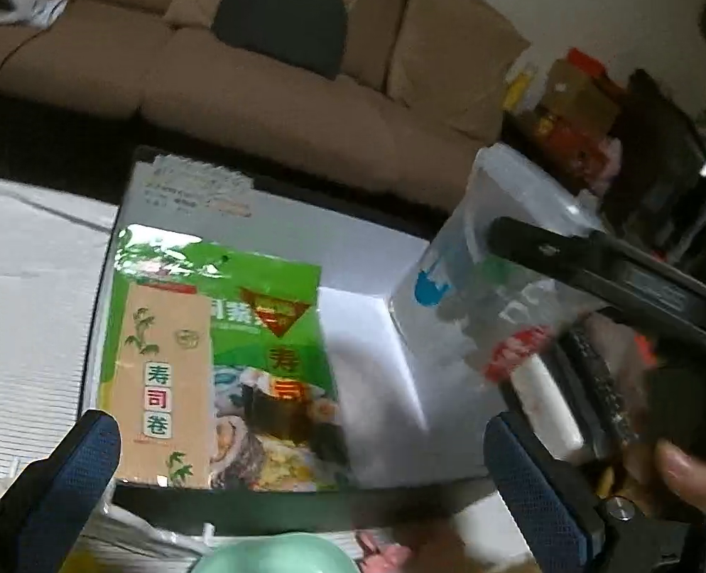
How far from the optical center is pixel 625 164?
2.006m

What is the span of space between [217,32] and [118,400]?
42.22 inches

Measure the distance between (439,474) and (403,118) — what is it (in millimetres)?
1090

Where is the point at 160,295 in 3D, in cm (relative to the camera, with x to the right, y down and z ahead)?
(-17.1, 0.8, 36.5)

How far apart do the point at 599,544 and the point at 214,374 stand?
325 mm

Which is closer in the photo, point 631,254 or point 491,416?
point 631,254

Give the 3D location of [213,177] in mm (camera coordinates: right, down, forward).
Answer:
(-122, -97, 365)

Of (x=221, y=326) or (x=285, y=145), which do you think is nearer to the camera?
(x=221, y=326)

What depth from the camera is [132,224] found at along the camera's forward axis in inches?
14.82

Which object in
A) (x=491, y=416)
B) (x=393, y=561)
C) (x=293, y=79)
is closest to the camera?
(x=393, y=561)

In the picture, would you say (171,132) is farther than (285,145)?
No

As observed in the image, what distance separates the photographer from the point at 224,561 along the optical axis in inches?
9.32

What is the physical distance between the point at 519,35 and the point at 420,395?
1536 mm

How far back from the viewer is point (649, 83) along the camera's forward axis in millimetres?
1851

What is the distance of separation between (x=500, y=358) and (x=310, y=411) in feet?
0.675

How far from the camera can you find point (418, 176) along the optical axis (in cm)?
106.2

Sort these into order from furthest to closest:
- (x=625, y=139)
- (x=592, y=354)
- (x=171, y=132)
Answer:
(x=625, y=139) > (x=171, y=132) > (x=592, y=354)

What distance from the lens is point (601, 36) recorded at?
1729 millimetres

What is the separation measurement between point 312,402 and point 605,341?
0.379 m

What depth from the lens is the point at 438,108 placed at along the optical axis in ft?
4.643

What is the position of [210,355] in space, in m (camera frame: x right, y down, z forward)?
(-0.120, 0.059, 0.354)

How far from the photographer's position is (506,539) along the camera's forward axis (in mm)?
378

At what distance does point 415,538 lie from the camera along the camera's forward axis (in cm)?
33.5
